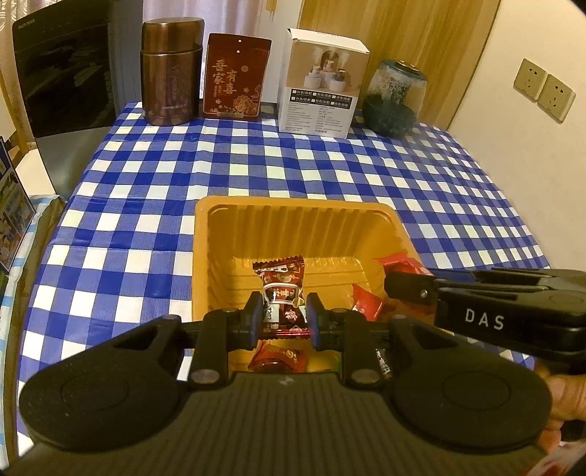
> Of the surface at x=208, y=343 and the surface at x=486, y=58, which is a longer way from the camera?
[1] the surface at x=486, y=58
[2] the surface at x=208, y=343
1
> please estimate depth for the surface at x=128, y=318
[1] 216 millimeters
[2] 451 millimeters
1
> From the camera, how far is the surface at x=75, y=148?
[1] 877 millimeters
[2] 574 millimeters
2
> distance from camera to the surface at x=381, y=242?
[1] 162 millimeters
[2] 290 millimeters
2
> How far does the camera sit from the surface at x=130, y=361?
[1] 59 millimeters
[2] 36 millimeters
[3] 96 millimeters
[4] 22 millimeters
1
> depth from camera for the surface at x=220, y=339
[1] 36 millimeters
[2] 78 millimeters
2
